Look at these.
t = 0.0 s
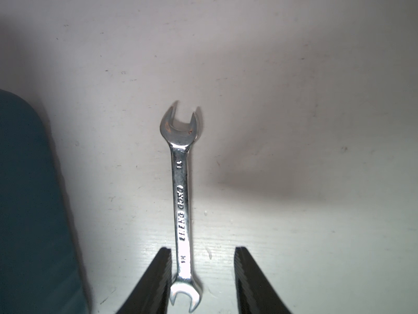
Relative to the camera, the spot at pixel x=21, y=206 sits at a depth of 0.11 meters.
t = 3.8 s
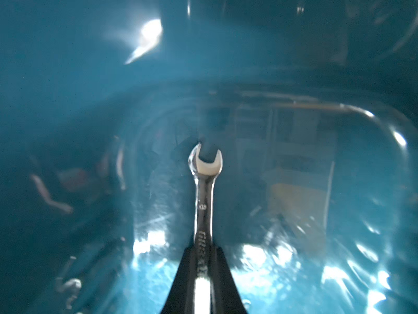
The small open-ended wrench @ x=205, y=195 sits 0.09 meters from the camera.
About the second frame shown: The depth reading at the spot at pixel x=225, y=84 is 0.07 meters.
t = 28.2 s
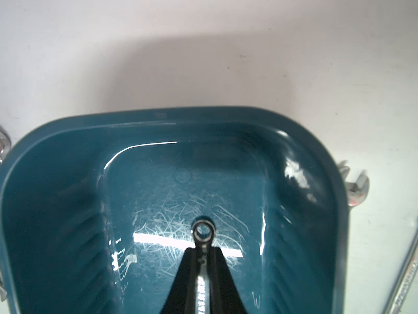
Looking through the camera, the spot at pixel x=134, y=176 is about 0.14 meters away.
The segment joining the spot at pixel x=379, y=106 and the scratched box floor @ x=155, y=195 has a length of 0.18 meters.
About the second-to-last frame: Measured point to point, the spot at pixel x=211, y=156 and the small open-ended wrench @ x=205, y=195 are 0.02 meters apart.
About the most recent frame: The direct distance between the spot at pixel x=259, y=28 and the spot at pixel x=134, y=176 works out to 0.14 meters.
